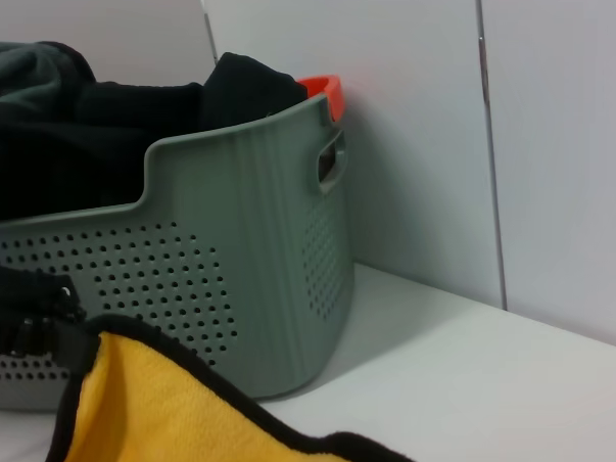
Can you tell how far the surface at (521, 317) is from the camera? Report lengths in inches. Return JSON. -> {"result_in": 19.9}
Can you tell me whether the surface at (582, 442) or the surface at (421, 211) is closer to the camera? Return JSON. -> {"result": "surface at (582, 442)"}
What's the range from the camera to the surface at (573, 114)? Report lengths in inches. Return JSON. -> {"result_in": 16.2}
